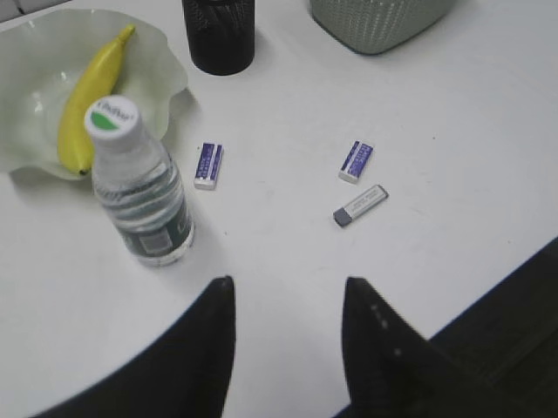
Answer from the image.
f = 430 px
Is the separation between the surface at x=396, y=27 and the camera under 1 meter? Yes
I want to know how far the surface at x=153, y=258 is from the camera. Roughly is fine. 0.35 meters
Please report how much more distance separates the camera from the surface at x=464, y=121 than from the surface at x=84, y=352. Roughly is fine. 0.15 meters
Is the surface at x=358, y=200 at less than 0.3 meters from the camera? No
Please verify whether the lens is less than 0.23 meters from the surface at x=381, y=302. Yes
I want to know how far the surface at x=466, y=273 is from the camera. Roughly is fine. 0.39 meters
